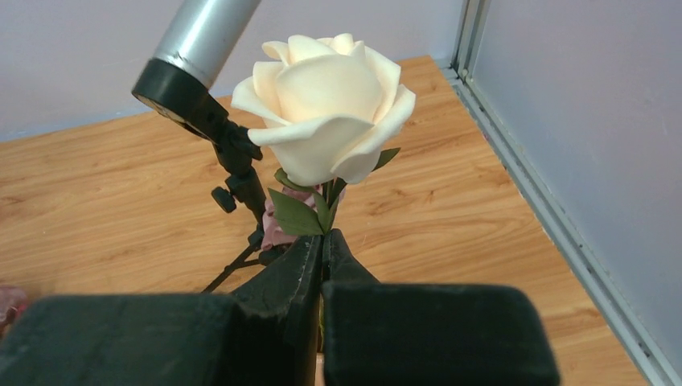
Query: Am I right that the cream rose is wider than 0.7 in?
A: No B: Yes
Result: B
